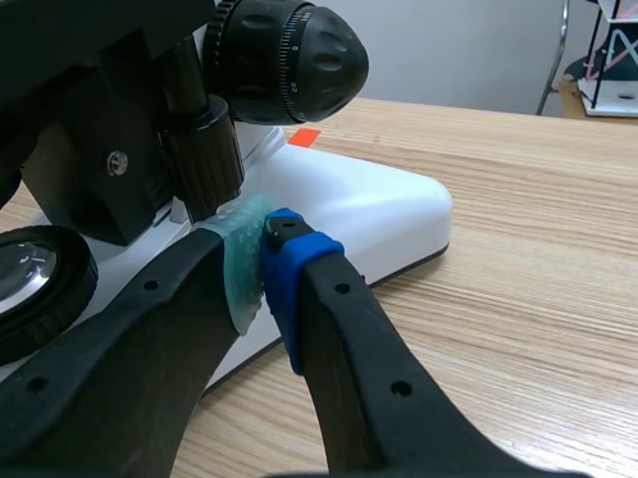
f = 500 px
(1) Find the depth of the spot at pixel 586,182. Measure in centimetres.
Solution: 33.0 cm
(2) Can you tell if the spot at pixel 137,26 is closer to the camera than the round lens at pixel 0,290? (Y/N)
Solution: Y
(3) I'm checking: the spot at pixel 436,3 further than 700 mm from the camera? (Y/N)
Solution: Y
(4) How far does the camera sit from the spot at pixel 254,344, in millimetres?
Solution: 232 mm
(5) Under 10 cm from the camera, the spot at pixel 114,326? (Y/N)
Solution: Y
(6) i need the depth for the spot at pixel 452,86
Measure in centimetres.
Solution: 125.6 cm
